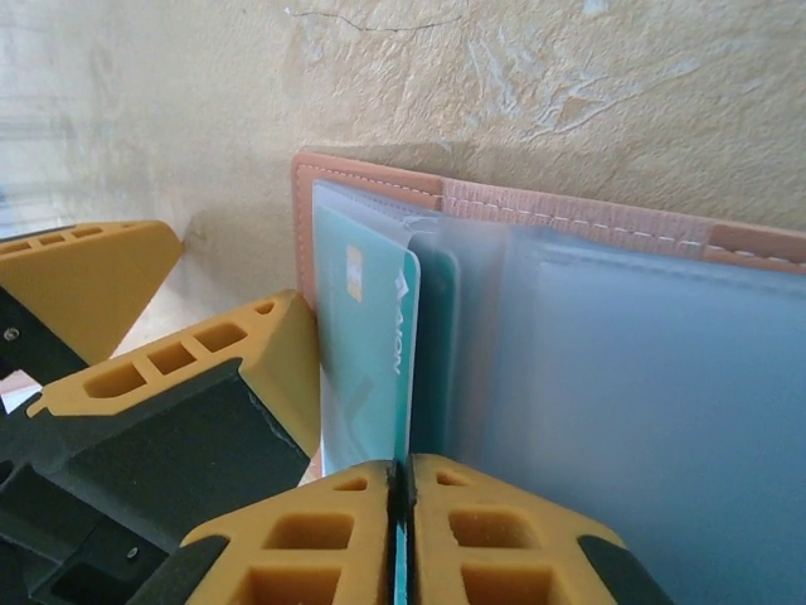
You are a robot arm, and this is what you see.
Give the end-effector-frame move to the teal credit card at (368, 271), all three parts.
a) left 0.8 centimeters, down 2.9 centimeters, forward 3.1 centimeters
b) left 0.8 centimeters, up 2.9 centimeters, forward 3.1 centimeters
b
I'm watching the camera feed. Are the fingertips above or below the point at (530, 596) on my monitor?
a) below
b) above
b
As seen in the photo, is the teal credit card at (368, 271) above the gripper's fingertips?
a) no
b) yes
b
